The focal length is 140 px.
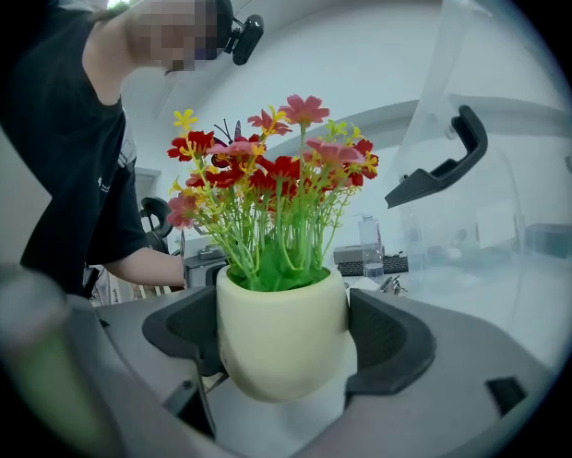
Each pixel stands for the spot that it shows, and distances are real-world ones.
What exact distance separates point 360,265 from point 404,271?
17.9 centimetres

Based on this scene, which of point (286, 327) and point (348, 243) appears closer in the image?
point (286, 327)

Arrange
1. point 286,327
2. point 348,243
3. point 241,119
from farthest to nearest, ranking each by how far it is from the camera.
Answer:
1. point 241,119
2. point 348,243
3. point 286,327

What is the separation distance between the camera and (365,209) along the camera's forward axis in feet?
2.338

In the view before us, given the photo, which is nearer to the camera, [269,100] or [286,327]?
[286,327]

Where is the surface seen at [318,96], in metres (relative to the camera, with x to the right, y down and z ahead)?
(0.205, -0.791, 0.630)

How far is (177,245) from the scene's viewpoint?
178.0 centimetres

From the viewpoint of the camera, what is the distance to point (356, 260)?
609mm

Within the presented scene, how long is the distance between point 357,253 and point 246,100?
145.4 cm

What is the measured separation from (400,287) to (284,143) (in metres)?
0.926

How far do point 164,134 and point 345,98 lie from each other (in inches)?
111.94

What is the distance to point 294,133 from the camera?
73.4cm

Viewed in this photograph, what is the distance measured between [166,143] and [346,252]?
9.960 feet

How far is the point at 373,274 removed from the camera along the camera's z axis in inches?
15.05

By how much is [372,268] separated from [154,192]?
316.1cm

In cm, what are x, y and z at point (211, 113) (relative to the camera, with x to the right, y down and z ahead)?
(-86.3, -135.2, 120.9)

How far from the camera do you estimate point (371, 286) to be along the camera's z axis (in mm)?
349

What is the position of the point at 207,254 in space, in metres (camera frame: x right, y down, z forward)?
(-0.112, 0.037, 0.182)

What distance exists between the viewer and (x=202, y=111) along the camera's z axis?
52.37 inches

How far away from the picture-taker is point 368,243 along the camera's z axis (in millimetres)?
385

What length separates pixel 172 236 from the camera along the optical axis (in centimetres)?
192.1

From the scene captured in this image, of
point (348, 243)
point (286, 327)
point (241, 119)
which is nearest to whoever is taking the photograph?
point (286, 327)
